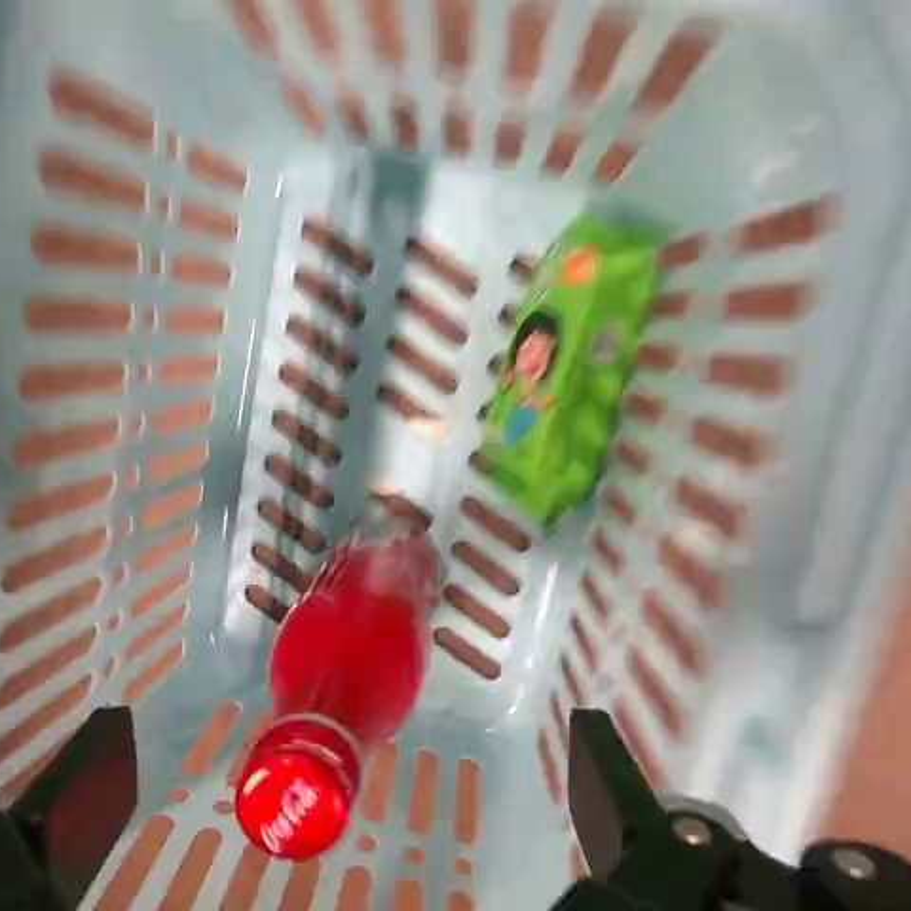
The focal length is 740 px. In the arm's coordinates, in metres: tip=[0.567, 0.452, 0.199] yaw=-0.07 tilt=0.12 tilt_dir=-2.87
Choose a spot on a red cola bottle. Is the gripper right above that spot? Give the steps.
Red cola bottle: pixel (348, 653)
Spot straight below the gripper: (398, 598)
Offset right in the picture ≈ -0.010 m
Offset up in the picture ≈ -0.006 m
Picture right, in the arm's axes = (cos(yaw), sin(yaw)) = (cos(-0.07), sin(-0.07)) = (0.998, -0.070)
Picture up, in the arm's axes = (-sin(yaw), cos(yaw)) = (0.070, 0.998)
Move = offset right × picture right + offset up × picture up = -0.010 × (0.998, -0.070) + (-0.006) × (0.070, 0.998) = (-0.010, -0.005) m
Target = tip + move = (0.567, 0.452) + (-0.010, -0.005) = (0.557, 0.447) m
Length of the move = √((-0.010)² + (-0.005)²) = 0.011 m
Lined up (within 0.02 m)? 0.011 < 0.02, so yes
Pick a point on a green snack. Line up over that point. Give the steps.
Green snack: pixel (566, 371)
Spot straight below the gripper: (398, 598)
Offset right in the picture ≈ 0.056 m
Offset up in the picture ≈ 0.067 m
Picture right, in the arm's axes = (cos(yaw), sin(yaw)) = (cos(-0.07), sin(-0.07)) = (0.998, -0.070)
Picture up, in the arm's axes = (-sin(yaw), cos(yaw)) = (0.070, 0.998)
Move = offset right × picture right + offset up × picture up = 0.056 × (0.998, -0.070) + 0.067 × (0.070, 0.998) = (0.061, 0.063) m
Target = tip + move = (0.567, 0.452) + (0.061, 0.063) = (0.628, 0.515) m
Length of the move = √(0.061² + 0.063²) = 0.088 m
Lined up before the move (within 0.02 m)? 0.088 ≥ 0.02, so no
